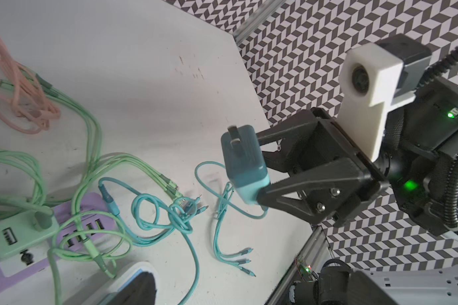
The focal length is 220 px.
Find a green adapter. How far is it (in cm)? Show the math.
Position in the image: (18, 234)
Edge pixels: (14, 215), (28, 247)
Span in the image = √((28 - 14)² + (247 - 215)²) = 35 px
True span ≈ 2.7 cm
Depth = focal length · true span / span in the image = 220 · 2.7 / 35 = 17.0 cm
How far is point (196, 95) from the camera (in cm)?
53.4
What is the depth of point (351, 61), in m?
0.156
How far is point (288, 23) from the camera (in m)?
0.759
